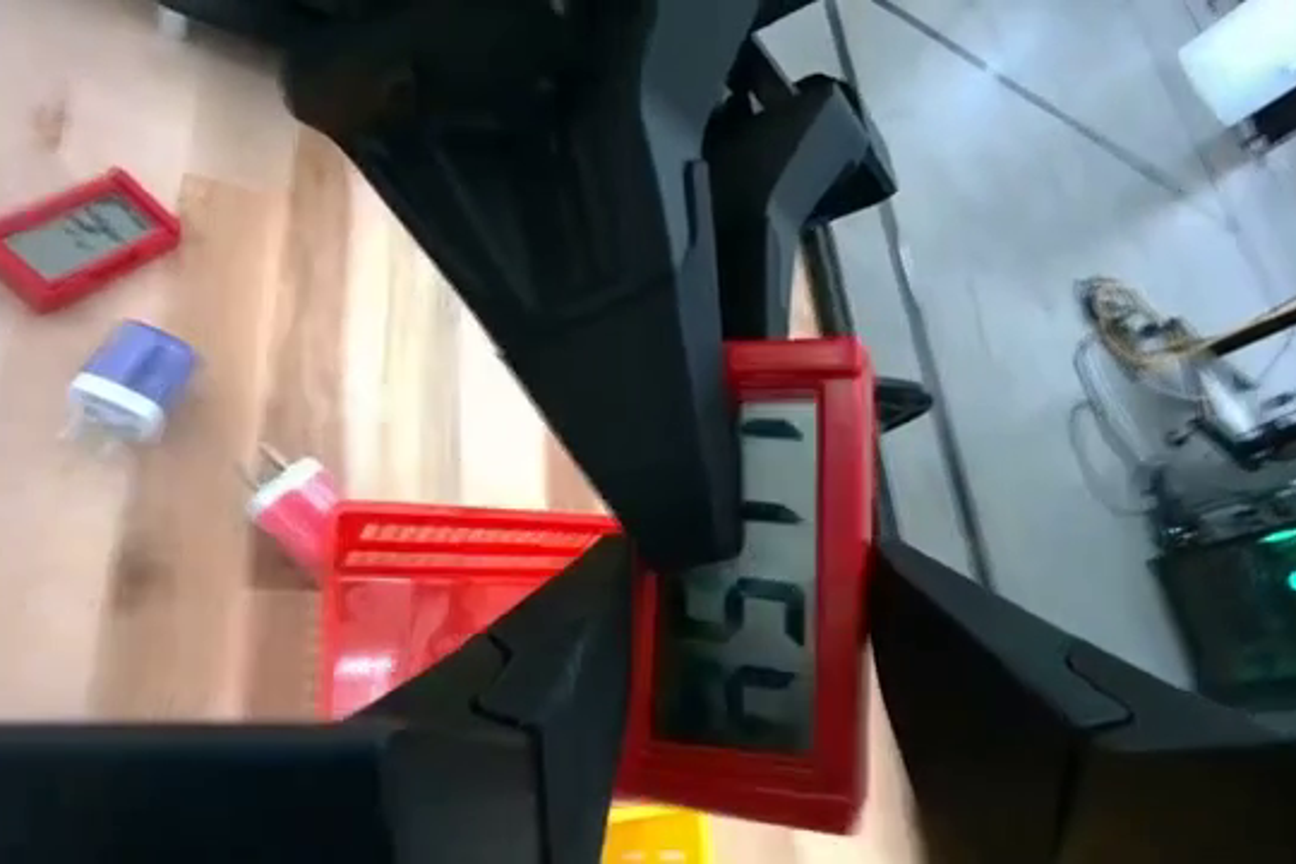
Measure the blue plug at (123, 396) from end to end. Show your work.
Real size ≈ 4.6 cm
Endpoints: (99, 433), (167, 331)
Size in the image = √((167 - 99)² + (433 - 331)²) = 123 px
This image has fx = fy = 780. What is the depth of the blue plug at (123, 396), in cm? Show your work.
Distance from the camera = focal length · real size / size in the image = 780 · 4.6 / 123 = 29.2 cm
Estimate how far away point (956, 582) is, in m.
0.090
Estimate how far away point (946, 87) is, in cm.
311.4
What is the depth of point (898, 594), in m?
0.092
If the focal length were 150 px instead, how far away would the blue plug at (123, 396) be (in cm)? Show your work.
Distance from the camera = focal length · real size / size in the image = 150 · 4.6 / 123 = 5.6 cm
